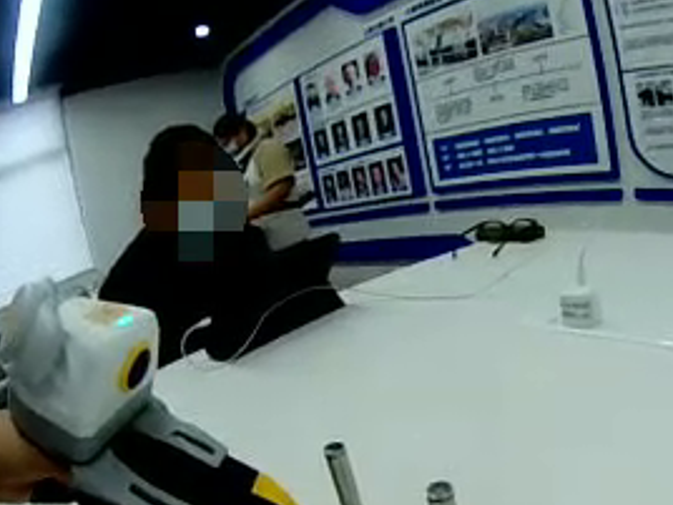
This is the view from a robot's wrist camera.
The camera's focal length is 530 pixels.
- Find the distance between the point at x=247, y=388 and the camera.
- It's 57.5 centimeters away.
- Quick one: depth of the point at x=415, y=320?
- Around 66.9 centimeters.
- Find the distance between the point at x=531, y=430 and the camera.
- It's roughly 33.0 centimeters from the lens.
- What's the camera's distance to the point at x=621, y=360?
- 40.4 centimeters or so.
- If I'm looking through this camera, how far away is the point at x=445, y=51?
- I'd estimate 277.8 centimeters.
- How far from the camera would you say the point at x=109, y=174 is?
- About 464.2 centimeters.
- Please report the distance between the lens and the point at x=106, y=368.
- It's roughly 22.9 centimeters from the lens.
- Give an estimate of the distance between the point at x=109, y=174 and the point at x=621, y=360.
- Looks like 494.7 centimeters.
